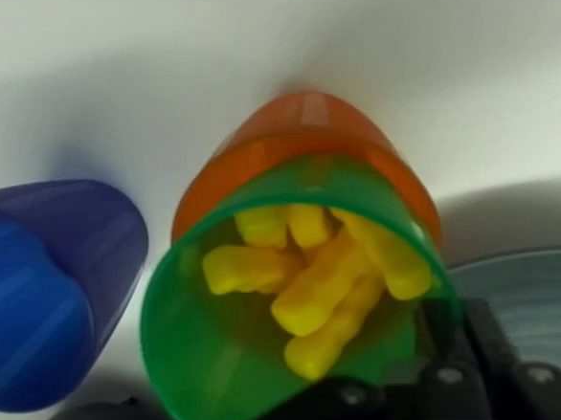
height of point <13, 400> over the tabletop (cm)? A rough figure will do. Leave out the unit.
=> 8
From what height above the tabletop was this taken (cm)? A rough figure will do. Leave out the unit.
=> 27
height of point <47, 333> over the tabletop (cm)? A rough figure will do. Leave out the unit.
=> 3
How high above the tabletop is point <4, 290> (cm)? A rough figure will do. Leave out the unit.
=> 3
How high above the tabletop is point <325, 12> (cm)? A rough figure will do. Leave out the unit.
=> 0
